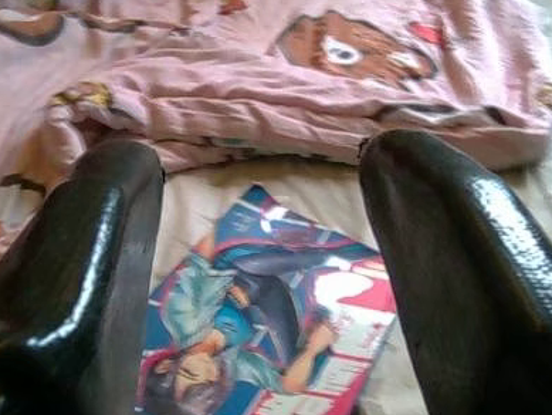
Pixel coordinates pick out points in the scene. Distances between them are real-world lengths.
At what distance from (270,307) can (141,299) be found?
0.329m

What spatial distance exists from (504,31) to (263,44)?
1.164 feet

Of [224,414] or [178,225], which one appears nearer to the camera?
[224,414]

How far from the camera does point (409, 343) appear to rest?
91 millimetres

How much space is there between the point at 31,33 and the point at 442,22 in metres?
0.571

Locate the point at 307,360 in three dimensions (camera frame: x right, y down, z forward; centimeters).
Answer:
(1.9, 10.1, 38.3)

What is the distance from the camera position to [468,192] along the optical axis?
0.232 ft

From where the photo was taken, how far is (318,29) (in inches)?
30.33

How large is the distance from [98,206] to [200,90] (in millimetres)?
489

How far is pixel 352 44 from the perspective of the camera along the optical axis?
0.750 meters

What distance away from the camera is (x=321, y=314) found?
41.2 cm

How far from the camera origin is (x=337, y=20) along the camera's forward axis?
31.39 inches

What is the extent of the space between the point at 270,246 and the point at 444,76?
1.303 feet

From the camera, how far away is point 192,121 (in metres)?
0.522

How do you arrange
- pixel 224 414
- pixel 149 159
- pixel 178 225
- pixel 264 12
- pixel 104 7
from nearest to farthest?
1. pixel 149 159
2. pixel 224 414
3. pixel 178 225
4. pixel 104 7
5. pixel 264 12

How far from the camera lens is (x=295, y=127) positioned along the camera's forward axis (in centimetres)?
53.8

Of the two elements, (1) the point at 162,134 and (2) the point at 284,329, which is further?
(1) the point at 162,134

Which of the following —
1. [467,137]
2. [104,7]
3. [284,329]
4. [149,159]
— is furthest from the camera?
[104,7]

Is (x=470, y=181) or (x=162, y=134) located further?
(x=162, y=134)

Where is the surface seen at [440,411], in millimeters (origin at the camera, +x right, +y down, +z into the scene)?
(22, 28, 79)

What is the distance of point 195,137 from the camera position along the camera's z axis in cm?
52.1

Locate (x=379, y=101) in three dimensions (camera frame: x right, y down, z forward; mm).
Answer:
(101, -105, 569)

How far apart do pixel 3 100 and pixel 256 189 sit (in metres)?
0.231
